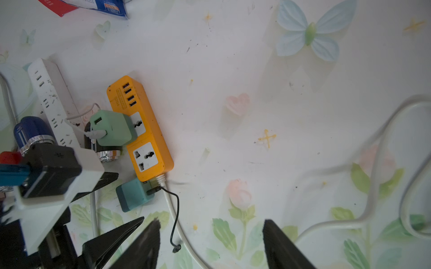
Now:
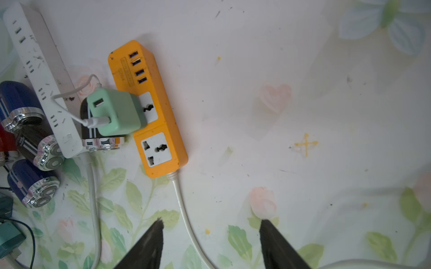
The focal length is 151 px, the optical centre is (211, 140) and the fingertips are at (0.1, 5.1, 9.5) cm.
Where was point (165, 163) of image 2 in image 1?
[153, 167]
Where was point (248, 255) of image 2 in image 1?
[233, 245]
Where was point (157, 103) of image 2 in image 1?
[144, 119]
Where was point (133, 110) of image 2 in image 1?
[125, 126]
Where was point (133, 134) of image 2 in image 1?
[126, 146]
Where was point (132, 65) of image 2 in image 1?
[125, 93]
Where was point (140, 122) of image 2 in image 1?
[131, 135]
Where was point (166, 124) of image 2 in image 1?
[152, 134]
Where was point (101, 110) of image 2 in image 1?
[100, 126]
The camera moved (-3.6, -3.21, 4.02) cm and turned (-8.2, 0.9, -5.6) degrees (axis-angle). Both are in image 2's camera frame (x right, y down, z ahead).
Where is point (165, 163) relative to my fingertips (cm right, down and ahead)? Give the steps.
Match in image 1: (153, 167)
Lens distortion: small
Without the rotation = (153, 167) rotated by (8.2, -0.9, 5.6) degrees = (150, 139)
Shift in y = 139 − 163 = -24 px
Pixels from centre = 139 − 140 = -1 px
Depth = (focal length × move down − pixels from centre × move ahead) ÷ shift = (151 × (-3.21) − (-1) × 4.02) ÷ (-24) = (-484.71 − (-4.02)) ÷ (-24) = -480.69 ÷ (-24) = 20.0 cm
Right of the camera = (x − centre x) × depth ÷ focal length = (165 − 211) × 20.0 ÷ 151 = -6.1 cm
Down from the camera = (y − centre y) × depth ÷ focal length = (163 − 140) × 20.0 ÷ 151 = 3.0 cm
From the fingertips = (right, down, depth) − fingertips = (-6.1, 3.0, 20.0) − (0.1, 5.1, 9.5) = (-6.2, -2.1, 10.5) cm
Would closing now pinch that exact spot? no
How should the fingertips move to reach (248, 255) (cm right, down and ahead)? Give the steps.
Match in image 1: (233, 245)
Lens distortion: small
Without the rotation = (233, 245) rotated by (8.2, -0.9, 5.6) degrees = (220, 217)
Shift in y = 217 − 255 = -38 px
Pixels from centre = 217 − 140 = 77 px
Depth = (focal length × move down − pixels from centre × move ahead) ÷ shift = (151 × (-3.21) − 77 × 4.02) ÷ (-38) = (-484.71 − 309.54) ÷ (-38) = -794.25 ÷ (-38) = 20.9 cm
Right of the camera ≈ 5.1 cm
Down from the camera ≈ 14.8 cm
From the fingertips = (right, down, depth) − fingertips = (5.1, 14.8, 20.9) − (0.1, 5.1, 9.5) = (5.0, 9.7, 11.4) cm
Would closing now pinch that exact spot? no
